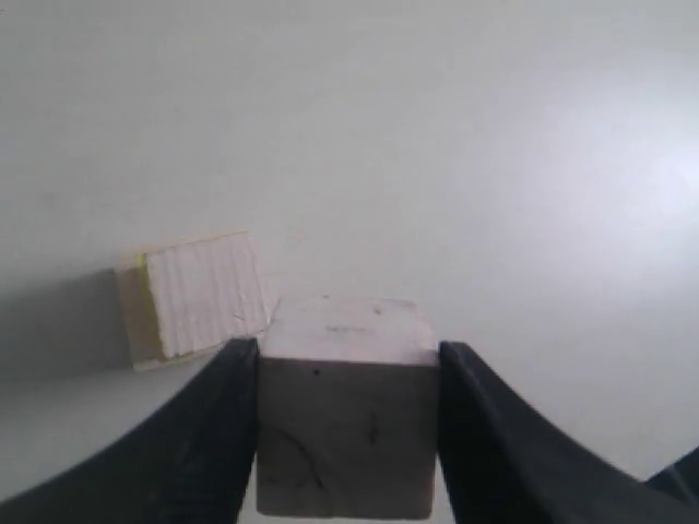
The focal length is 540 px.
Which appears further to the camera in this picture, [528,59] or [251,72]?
[528,59]

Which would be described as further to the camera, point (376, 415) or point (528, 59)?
point (528, 59)

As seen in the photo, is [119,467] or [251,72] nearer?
[119,467]

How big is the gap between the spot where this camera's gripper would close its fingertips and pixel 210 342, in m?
0.142

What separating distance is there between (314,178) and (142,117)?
0.480 ft

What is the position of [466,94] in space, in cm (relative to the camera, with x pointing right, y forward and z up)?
(11.9, 53.8, 14.3)

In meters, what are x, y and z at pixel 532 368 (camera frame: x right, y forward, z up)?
(0.178, 0.519, -0.126)

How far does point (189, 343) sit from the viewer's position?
0.243m

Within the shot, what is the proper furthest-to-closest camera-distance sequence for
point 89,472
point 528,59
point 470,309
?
point 528,59
point 470,309
point 89,472

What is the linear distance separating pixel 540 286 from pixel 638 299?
0.125m

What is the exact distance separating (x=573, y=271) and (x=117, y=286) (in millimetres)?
429

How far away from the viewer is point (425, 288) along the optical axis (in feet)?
1.616

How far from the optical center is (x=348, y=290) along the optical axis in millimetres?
468

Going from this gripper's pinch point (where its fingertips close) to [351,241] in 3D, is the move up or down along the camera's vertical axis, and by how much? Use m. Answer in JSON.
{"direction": "up", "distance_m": 0.028}

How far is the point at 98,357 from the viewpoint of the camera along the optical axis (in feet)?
1.302

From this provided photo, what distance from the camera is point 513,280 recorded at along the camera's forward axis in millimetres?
526

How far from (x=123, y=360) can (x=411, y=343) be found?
34.1 cm

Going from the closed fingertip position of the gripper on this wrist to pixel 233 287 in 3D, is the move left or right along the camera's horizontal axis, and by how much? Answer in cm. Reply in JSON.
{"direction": "left", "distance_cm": 5.5}

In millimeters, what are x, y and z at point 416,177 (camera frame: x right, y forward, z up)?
(65, 506, 57)

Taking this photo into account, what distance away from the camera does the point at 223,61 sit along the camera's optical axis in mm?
459

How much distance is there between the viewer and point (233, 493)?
6.3cm

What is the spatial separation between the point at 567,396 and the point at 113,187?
0.453 m

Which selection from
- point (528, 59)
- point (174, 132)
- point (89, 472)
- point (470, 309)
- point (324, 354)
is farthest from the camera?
point (528, 59)

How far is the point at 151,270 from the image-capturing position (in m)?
0.242

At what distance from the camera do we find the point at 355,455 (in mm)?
97

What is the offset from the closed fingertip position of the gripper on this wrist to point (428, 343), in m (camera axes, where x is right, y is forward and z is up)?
(0.017, 0.002, 0.008)

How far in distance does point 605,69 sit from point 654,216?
6.79 inches
